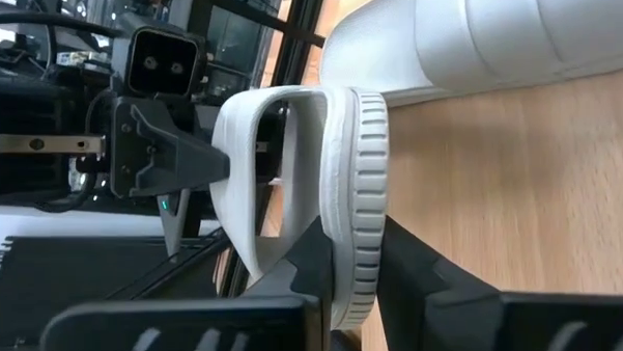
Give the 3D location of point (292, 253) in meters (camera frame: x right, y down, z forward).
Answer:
(-0.004, 0.018, 0.077)

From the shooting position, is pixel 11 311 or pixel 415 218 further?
pixel 11 311

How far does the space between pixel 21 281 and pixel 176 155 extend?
348.2 cm

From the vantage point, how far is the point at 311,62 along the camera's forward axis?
487 mm

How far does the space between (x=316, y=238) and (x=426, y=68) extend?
0.107 meters

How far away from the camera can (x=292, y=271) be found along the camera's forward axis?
0.068m

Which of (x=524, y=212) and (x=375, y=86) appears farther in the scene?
(x=375, y=86)

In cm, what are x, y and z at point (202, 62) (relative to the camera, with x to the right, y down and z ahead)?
(-7.1, -7.4, 22.0)

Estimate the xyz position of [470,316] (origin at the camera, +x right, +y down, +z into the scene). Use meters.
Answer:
(0.022, 0.020, 0.046)

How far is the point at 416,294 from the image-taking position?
2.51 inches

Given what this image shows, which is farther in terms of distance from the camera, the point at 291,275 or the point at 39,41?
the point at 39,41

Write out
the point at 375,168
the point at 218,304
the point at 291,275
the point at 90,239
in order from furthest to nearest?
the point at 90,239
the point at 375,168
the point at 291,275
the point at 218,304

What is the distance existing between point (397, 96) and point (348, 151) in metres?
0.141

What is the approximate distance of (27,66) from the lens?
0.184 meters

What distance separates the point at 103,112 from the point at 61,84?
0.94 inches

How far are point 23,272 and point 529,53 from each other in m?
3.639

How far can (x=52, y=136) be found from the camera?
18.9 centimetres

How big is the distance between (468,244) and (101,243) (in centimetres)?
347.9

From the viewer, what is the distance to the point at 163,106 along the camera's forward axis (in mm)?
186

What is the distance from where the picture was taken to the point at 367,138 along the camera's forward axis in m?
0.089

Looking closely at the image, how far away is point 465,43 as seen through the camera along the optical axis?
0.133 metres

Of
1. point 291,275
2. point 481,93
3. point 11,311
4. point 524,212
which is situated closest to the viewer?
point 291,275

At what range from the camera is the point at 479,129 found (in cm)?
18.1
